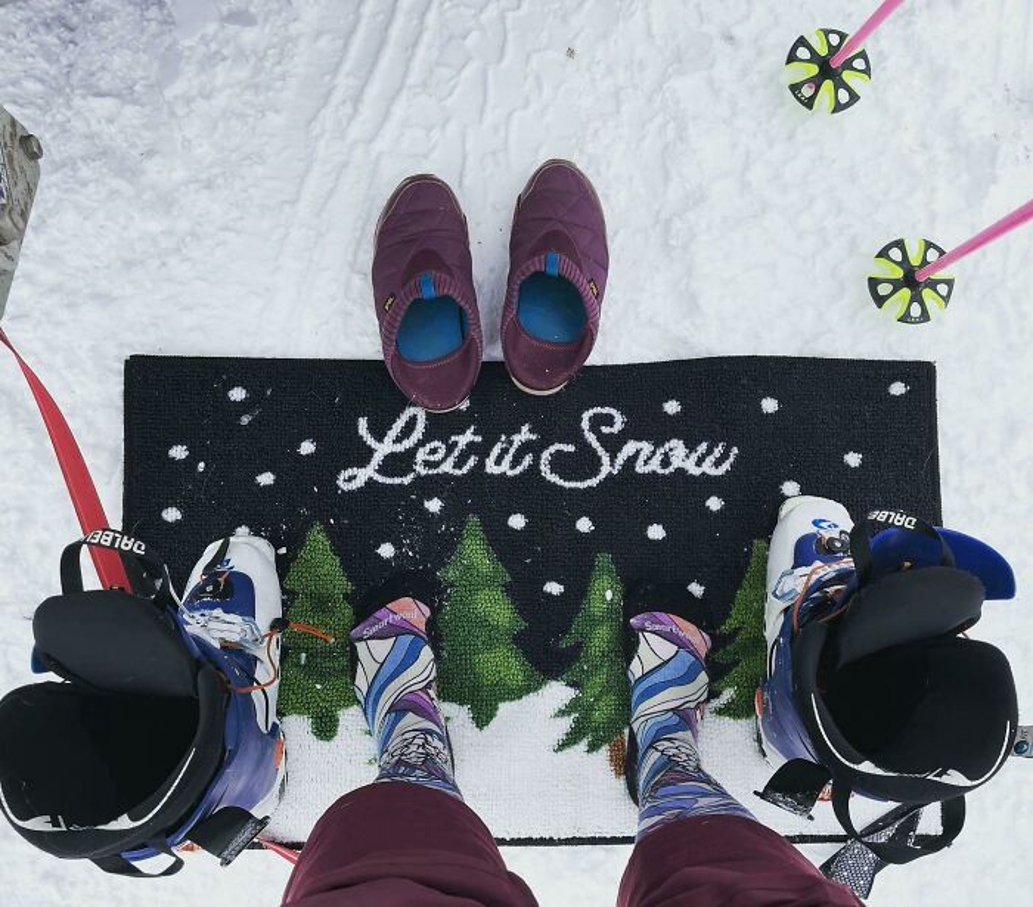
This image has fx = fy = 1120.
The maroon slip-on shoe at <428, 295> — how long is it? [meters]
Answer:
0.244m or so.
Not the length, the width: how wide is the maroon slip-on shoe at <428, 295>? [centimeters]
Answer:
Something like 10.2cm.
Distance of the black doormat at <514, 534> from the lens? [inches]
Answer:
It's about 47.8in away.
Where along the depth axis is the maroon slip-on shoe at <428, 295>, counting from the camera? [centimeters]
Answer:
Close to 114.0cm.
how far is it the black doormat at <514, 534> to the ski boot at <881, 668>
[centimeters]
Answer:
My estimate is 39.8cm.
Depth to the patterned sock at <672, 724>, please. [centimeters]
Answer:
Somewhere near 115.6cm.
